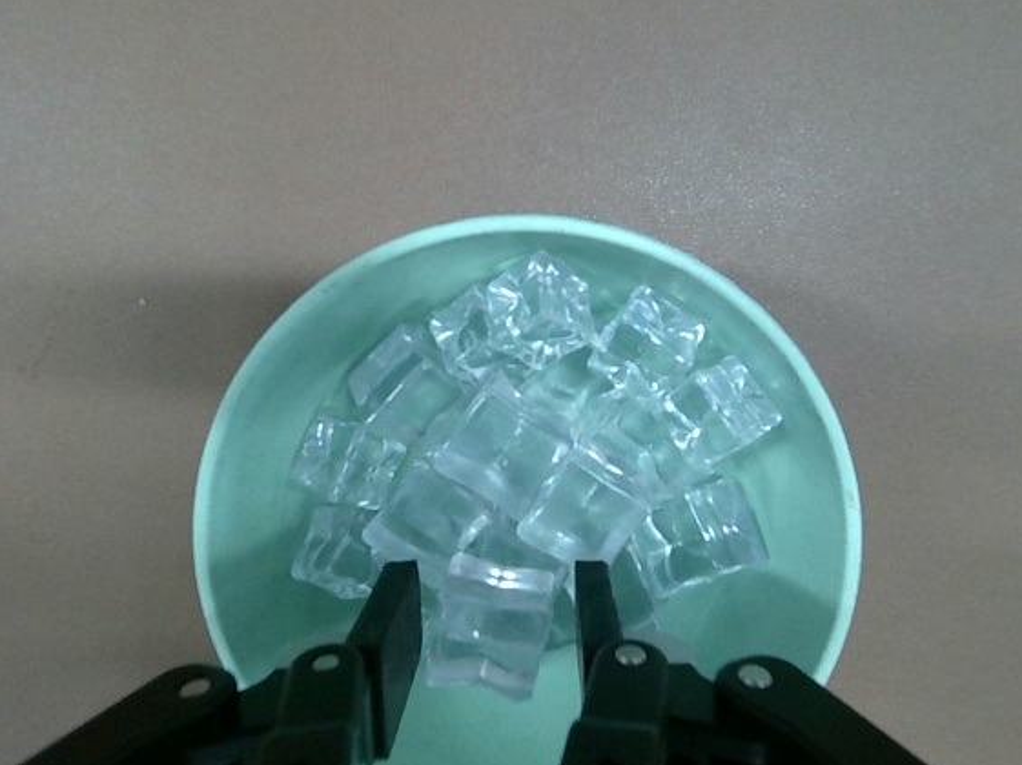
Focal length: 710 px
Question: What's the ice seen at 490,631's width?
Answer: 2.5cm

